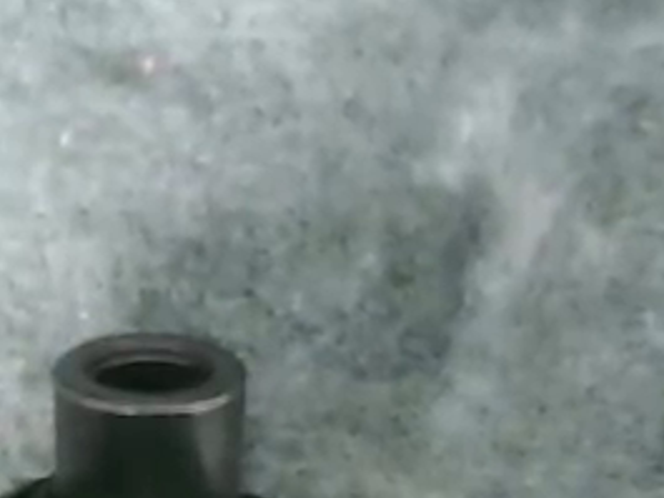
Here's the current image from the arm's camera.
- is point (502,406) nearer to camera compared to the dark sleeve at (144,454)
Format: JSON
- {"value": false}
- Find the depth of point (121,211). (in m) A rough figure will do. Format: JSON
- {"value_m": 0.13}
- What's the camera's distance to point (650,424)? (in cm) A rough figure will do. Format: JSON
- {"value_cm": 14}
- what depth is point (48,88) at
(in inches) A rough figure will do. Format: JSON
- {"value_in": 5}
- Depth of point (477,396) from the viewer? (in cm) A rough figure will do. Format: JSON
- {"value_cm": 13}
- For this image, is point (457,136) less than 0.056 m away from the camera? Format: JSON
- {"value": false}
